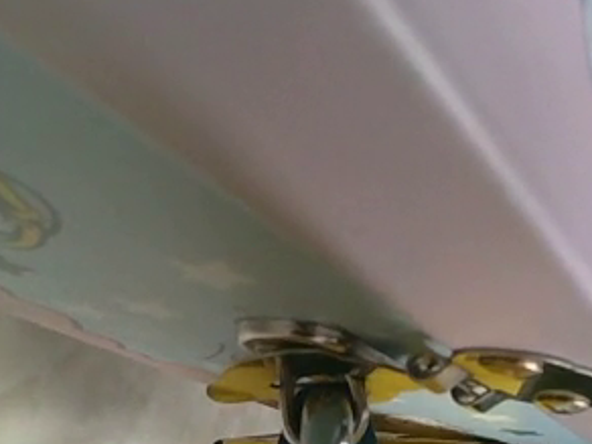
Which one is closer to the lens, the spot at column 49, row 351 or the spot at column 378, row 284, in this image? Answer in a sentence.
The spot at column 378, row 284 is nearer.
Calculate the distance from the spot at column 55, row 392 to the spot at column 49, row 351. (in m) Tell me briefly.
Roughly 0.014 meters in a straight line.
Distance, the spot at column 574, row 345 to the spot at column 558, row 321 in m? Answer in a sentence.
It's about 0.006 meters.
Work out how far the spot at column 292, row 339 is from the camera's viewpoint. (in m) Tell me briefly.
0.076 meters, roughly.
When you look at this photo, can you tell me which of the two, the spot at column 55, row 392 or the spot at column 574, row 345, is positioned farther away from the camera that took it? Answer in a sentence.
The farther one is the spot at column 55, row 392.
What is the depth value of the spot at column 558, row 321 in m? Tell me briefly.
Maybe 0.066 meters.
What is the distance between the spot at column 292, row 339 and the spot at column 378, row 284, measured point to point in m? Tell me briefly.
Straight line: 0.016 meters.
